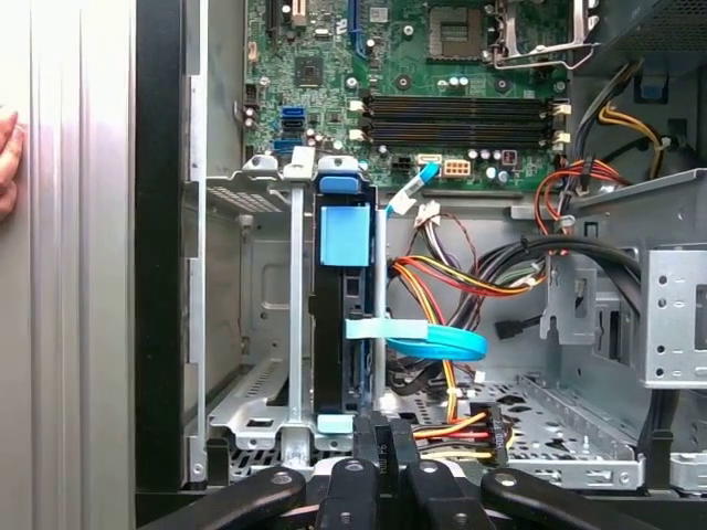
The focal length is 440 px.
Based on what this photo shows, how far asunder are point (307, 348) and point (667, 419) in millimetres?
172

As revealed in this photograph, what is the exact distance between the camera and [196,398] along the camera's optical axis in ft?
0.607

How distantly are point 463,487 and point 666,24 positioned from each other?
0.309 m

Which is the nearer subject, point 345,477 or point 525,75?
point 345,477

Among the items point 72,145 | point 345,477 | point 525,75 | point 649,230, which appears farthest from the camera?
point 72,145

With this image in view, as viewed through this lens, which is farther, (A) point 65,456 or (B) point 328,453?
(A) point 65,456

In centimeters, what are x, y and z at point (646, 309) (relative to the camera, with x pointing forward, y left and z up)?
(18.8, -12.7, -1.7)

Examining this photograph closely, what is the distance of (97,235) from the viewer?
0.352 metres

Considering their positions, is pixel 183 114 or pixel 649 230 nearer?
pixel 183 114

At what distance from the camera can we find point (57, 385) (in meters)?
0.354

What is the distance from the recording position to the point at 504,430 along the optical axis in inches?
6.50

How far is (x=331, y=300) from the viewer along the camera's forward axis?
7.69 inches

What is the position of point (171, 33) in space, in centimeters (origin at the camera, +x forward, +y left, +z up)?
(17.3, 7.3, 9.5)

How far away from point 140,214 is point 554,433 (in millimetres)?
236

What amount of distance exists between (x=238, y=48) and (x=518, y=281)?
0.268m

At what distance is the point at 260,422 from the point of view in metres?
0.210

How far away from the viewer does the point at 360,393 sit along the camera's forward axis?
0.198 metres

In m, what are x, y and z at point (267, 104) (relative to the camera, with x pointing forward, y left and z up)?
(0.328, 0.065, 0.126)

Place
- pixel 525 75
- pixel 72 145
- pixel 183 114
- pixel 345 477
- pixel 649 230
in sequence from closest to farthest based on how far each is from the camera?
pixel 345 477, pixel 183 114, pixel 649 230, pixel 525 75, pixel 72 145

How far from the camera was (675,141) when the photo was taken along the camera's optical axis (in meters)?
0.332

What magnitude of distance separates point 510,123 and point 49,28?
0.372m

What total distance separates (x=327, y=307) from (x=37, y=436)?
318 mm

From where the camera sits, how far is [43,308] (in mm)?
352
